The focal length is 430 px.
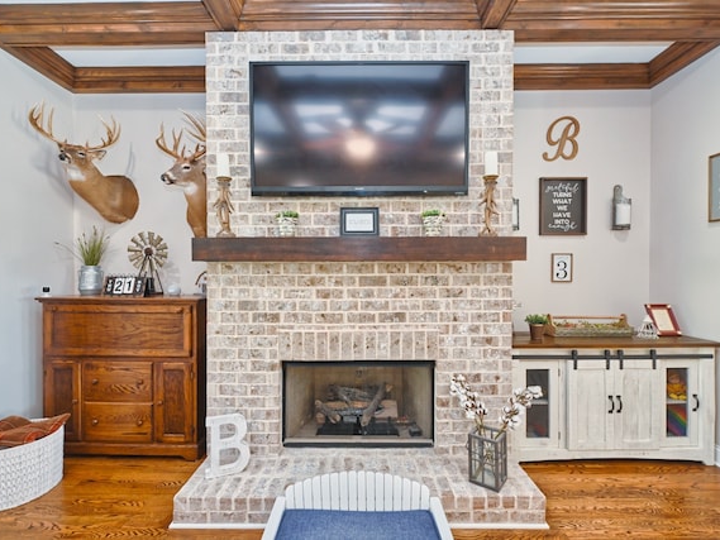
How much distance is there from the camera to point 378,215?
2.70 metres

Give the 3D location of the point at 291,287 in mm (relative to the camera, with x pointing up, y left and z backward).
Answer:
(-111, 428, -2701)

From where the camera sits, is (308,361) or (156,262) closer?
(308,361)

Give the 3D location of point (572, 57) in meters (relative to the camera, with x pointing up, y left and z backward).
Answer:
(1.61, -1.61, -3.23)

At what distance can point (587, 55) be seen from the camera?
126 inches

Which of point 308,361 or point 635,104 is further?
point 635,104

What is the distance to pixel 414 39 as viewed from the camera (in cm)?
268

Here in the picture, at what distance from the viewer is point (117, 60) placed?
329 centimetres

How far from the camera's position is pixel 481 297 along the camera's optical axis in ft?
8.82

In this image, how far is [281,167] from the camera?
2.66 m

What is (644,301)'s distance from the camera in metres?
3.46

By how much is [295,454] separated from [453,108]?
2.36 m

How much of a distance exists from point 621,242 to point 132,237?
13.1 ft

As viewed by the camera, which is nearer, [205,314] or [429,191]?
[429,191]

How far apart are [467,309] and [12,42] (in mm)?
3403

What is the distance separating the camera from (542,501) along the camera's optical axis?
2.23 meters

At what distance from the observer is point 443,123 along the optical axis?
2.64 m

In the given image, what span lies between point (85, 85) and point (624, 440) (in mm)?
4789

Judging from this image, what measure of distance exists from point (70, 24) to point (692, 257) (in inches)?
175

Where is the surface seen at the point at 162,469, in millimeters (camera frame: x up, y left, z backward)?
(-1296, 1279, -2803)

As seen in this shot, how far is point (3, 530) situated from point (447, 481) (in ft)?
7.52
